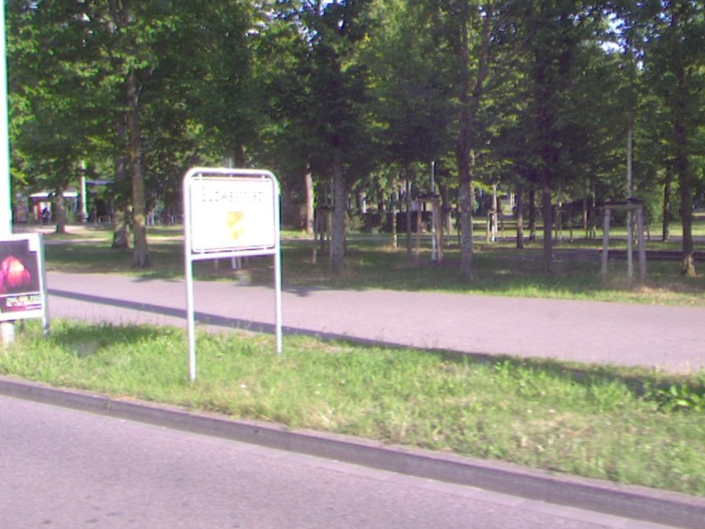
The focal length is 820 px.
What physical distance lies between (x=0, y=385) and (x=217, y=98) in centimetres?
1017

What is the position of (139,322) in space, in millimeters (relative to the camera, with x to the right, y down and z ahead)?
(-2475, 646, 10395)

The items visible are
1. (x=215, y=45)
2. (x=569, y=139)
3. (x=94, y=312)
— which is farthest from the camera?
(x=215, y=45)

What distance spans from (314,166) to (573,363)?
33.0 ft

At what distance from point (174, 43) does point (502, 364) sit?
616 inches

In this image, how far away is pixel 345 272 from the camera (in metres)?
15.9

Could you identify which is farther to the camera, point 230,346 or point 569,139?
point 569,139

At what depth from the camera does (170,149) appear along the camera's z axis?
22148mm

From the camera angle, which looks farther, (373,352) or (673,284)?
(673,284)

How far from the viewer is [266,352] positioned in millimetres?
8280

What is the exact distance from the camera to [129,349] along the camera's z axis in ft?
29.0

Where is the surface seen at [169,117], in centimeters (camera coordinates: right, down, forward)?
(-419, -334, 2018)

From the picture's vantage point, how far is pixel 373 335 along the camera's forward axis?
29.4ft

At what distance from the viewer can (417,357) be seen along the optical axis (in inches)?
281

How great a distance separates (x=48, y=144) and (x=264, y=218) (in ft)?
47.3

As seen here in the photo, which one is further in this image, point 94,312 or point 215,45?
point 215,45

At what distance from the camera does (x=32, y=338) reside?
9.90m

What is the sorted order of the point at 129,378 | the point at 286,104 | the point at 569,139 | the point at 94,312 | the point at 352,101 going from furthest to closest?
the point at 569,139 > the point at 286,104 > the point at 352,101 > the point at 94,312 > the point at 129,378

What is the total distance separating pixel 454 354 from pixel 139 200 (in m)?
13.7

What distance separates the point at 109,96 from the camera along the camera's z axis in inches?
749

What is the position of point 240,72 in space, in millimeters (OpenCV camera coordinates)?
(-2252, -3841, 17523)

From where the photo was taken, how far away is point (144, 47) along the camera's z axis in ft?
56.3

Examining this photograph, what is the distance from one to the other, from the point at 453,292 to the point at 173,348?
196 inches
